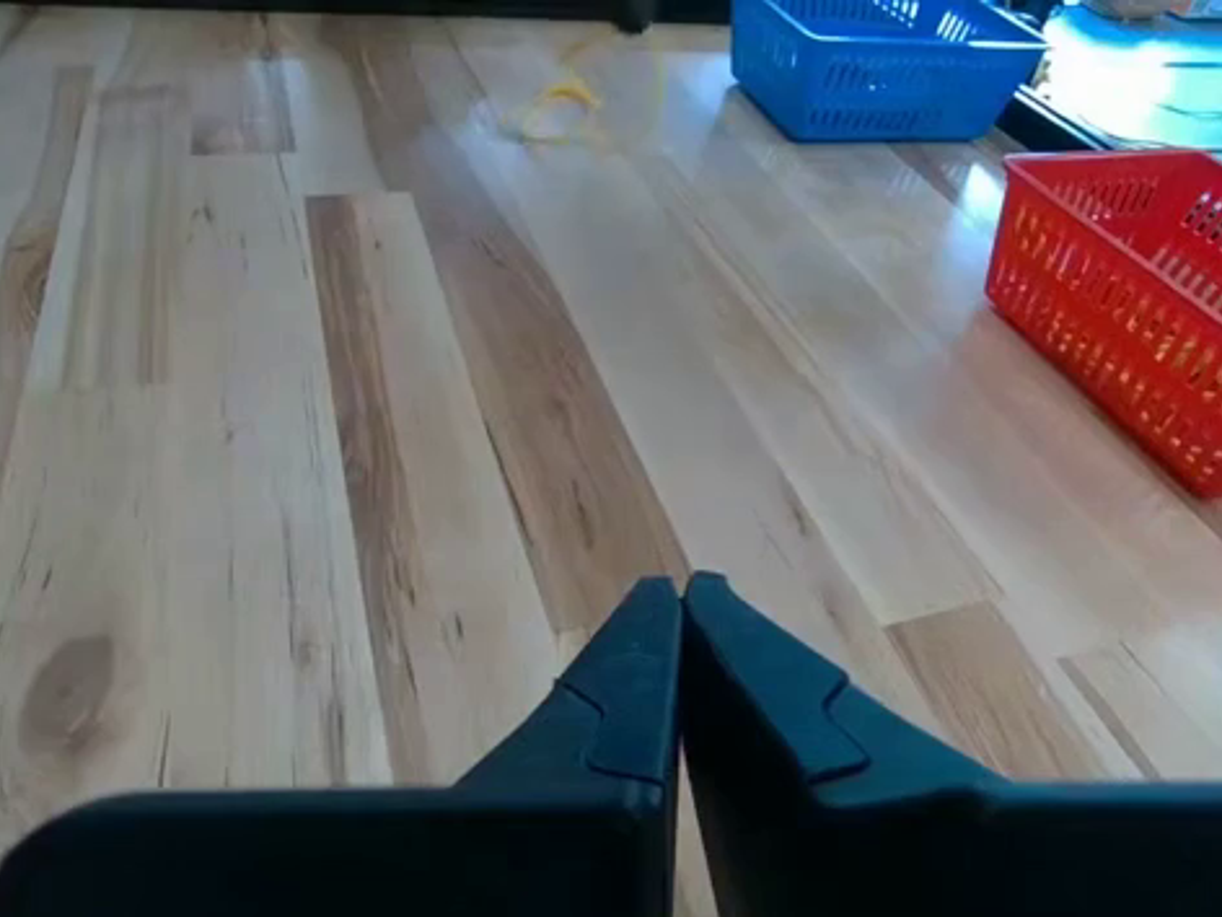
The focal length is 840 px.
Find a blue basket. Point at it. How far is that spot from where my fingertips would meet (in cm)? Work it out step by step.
Where the fingertips would meet: at (689, 610), depth ≈ 10.9 cm
Blue basket: at (858, 68), depth ≈ 42.4 cm
Forward = object depth − fingertip depth = 42.4 − 10.9 = 31.5 cm
Right of the fingertips ≈ 11.6 cm
Down from the fingertips ≈ -22.0 cm
Total distance = √(forward² + right² + down²) = √(31.5² + 11.6² + (-22.0)²) = 40.1 cm
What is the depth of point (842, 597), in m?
0.235
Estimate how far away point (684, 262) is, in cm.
35.1
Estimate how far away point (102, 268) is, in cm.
29.6
